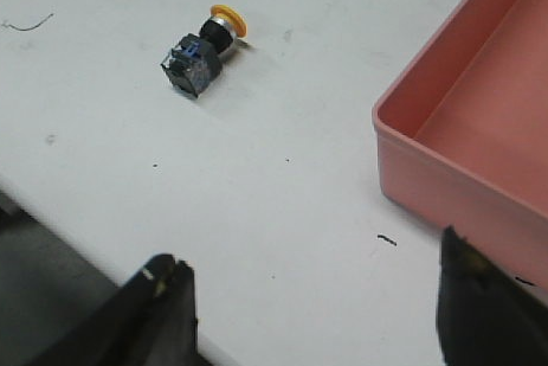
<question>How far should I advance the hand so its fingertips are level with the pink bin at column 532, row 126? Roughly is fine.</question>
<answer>34 cm</answer>
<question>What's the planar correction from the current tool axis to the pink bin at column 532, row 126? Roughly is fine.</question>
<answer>18 cm to the right, 9 cm down</answer>
